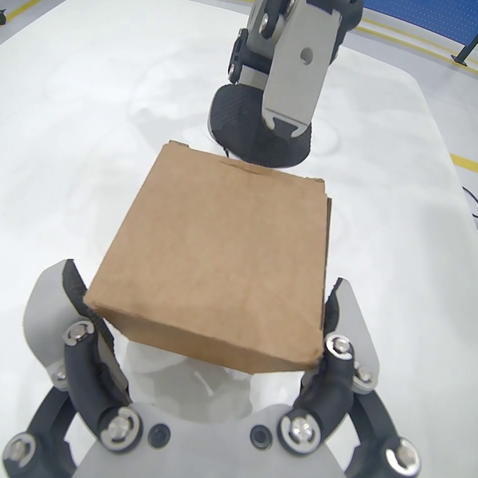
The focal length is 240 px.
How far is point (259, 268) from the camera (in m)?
0.088
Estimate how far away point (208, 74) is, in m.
0.281
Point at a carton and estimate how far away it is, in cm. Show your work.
Location: (222, 259)
Opposite edges: (117, 232), (325, 287)
Size in the image = sqrt((325 - 117)^2 + (287 - 232)^2) = 215 px
Actual size ≈ 8.1 cm
Depth = focal length * actual size / size in the image = 240 * 8.1 / 215 = 9.0 cm
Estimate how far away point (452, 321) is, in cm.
18.6
